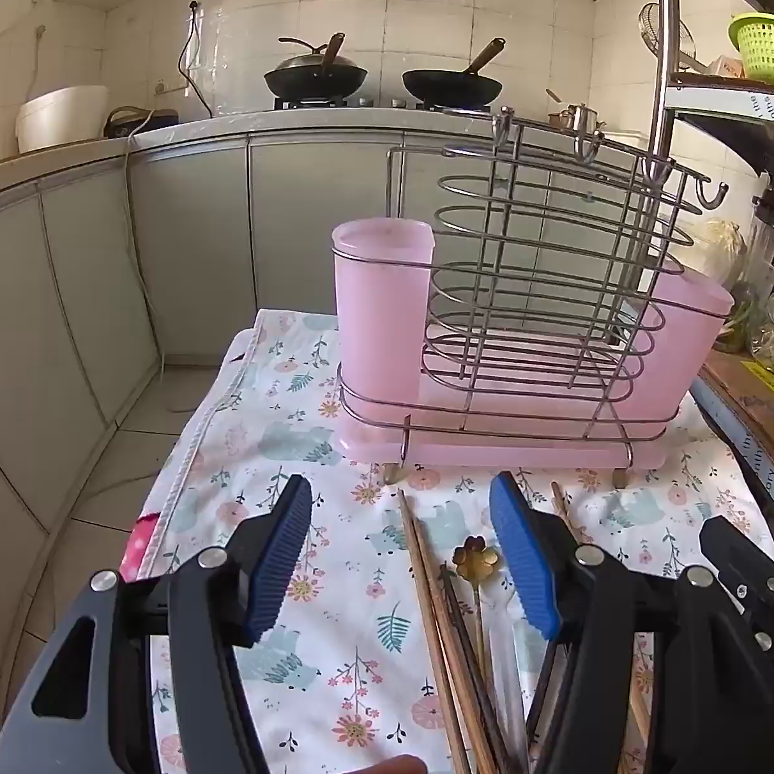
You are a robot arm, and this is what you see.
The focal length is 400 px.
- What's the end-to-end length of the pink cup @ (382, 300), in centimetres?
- Estimated 13.5 cm.
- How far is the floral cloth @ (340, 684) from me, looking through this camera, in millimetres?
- The camera is 159 mm from the floral cloth @ (340, 684).
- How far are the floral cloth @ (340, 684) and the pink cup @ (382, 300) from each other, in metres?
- Roughly 0.209 m in a straight line.
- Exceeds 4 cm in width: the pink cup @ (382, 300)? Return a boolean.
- True
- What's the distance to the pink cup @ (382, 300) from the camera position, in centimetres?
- Around 21.2 cm.
